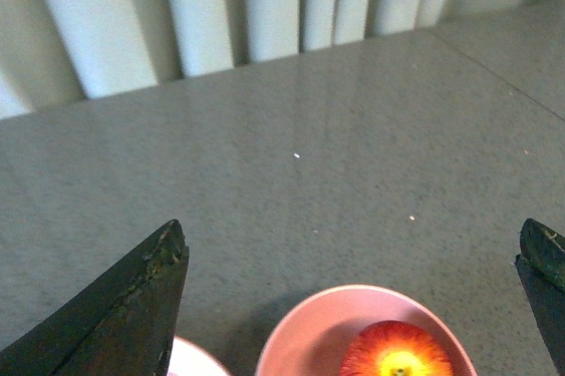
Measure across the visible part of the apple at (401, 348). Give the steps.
Physical size ~ 5.6 cm
Opposite edges: (348, 348), (443, 348)
Size in the image = 443 - 348 = 95 px
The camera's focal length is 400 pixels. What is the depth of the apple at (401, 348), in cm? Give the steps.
Distance = focal length * physical size / size in the image = 400 * 5.6 / 95 = 23.6 cm
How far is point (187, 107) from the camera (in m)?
0.51
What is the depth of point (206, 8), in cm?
49.7
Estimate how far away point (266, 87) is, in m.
0.56
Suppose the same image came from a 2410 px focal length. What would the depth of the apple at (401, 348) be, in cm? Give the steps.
Distance = focal length * physical size / size in the image = 2410 * 5.6 / 95 = 142.1 cm
